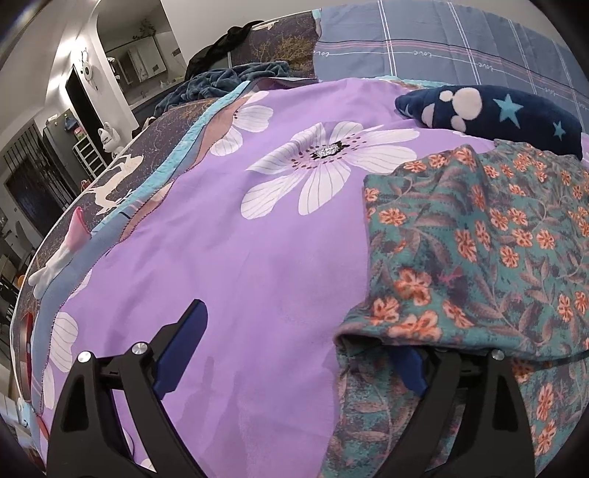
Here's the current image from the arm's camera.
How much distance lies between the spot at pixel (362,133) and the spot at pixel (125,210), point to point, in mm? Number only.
377
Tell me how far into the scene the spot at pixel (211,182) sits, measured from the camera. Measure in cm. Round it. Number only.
30
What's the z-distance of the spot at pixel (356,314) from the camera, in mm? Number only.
93
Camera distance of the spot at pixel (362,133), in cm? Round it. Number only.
29
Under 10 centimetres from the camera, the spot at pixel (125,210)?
No
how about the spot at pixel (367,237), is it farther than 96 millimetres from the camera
Yes
